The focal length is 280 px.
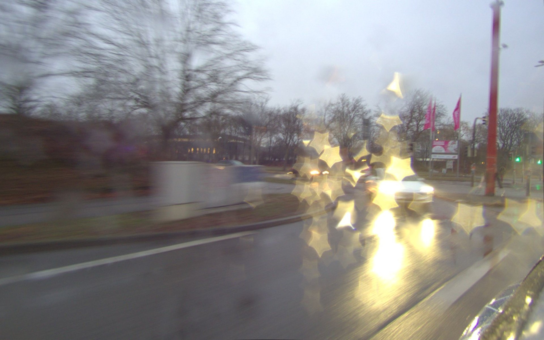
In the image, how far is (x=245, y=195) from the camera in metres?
8.39

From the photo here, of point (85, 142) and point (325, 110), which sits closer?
point (85, 142)

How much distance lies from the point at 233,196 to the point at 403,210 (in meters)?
6.57

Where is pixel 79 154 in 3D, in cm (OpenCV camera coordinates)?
(-746, -46, 1109)

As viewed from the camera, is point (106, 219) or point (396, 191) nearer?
point (106, 219)

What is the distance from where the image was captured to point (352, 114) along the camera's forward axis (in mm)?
69737

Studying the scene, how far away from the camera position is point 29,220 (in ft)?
20.5

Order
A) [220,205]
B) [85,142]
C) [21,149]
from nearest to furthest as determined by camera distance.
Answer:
[220,205] < [21,149] < [85,142]

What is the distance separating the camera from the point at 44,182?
9.22 meters

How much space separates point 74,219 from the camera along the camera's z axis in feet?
21.0

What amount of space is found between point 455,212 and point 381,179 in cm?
324

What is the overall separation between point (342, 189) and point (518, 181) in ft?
84.3

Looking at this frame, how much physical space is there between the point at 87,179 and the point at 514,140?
252 feet

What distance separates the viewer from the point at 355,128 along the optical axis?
6389cm

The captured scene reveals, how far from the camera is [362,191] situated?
16.0 m

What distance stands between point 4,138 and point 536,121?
7384cm

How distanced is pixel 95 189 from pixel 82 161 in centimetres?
184

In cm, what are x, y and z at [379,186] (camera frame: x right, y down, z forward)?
(473, 82, 1194)

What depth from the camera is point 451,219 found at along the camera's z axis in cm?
805

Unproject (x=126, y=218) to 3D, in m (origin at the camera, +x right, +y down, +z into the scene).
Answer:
(-3.49, 1.21, 6.91)

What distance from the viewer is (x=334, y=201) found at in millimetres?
10966

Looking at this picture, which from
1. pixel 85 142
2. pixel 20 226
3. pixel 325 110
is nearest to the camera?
pixel 20 226

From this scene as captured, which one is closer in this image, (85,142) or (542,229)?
(542,229)
